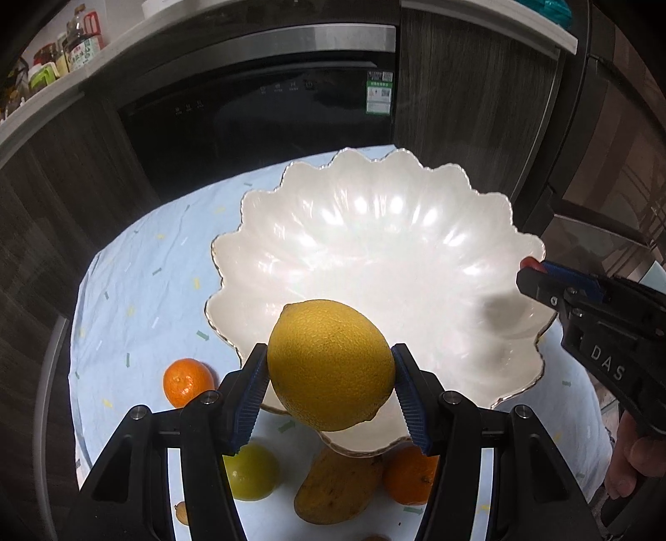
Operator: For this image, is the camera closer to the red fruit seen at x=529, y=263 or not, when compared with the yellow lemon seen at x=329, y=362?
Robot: No.
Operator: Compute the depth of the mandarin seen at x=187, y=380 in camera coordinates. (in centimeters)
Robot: 16.4 centimeters.
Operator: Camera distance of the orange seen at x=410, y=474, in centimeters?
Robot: 12.2 centimeters.
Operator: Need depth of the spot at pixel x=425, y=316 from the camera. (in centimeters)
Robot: 21.3 centimeters.
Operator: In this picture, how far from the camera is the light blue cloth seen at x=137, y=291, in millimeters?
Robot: 247 millimeters.
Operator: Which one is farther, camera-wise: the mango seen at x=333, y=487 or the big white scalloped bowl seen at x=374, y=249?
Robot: The big white scalloped bowl.
